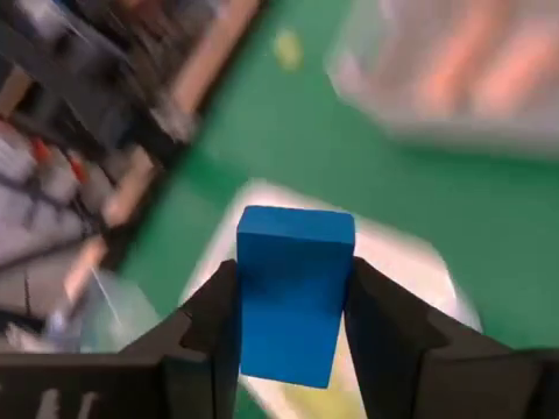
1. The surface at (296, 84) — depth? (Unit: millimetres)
Approximately 495 millimetres.
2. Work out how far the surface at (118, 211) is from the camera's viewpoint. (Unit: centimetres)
Roughly 66.2 centimetres from the viewpoint.
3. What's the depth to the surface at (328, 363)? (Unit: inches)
Maybe 4.4 inches.
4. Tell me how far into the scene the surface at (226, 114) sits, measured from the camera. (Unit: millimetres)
It's 588 millimetres away.
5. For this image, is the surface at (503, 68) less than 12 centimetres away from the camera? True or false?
False
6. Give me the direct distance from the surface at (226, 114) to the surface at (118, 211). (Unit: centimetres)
I get 26.7 centimetres.
